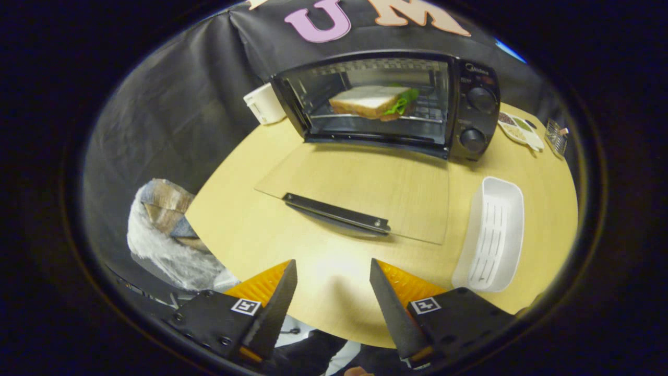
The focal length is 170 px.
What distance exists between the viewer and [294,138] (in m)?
0.427

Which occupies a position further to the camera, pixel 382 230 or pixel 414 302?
pixel 382 230

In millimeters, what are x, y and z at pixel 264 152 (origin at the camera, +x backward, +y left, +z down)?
(-448, 210, -140)

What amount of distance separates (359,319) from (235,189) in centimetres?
42.8

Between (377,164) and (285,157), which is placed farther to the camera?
(285,157)

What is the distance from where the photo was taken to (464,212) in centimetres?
19.4

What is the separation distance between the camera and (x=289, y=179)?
33.6cm

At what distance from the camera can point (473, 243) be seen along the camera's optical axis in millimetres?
141

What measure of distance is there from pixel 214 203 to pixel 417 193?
49.7cm

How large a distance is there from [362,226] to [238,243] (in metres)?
0.262

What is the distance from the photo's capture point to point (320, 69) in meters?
0.187

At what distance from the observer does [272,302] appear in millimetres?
74

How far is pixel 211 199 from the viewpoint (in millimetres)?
414

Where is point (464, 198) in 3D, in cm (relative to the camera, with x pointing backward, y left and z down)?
(-20.4, -18.8, 0.6)

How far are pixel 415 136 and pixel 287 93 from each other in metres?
0.237

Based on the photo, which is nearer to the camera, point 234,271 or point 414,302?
point 414,302

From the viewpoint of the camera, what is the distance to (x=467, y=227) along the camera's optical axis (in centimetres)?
18.0

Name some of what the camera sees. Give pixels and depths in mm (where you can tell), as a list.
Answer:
- round wooden table (250, 229): 303 mm
- small white container (263, 103): 455 mm
- black toaster oven (472, 98)
- metal grater (554, 137)
- white slotted tray (493, 235)
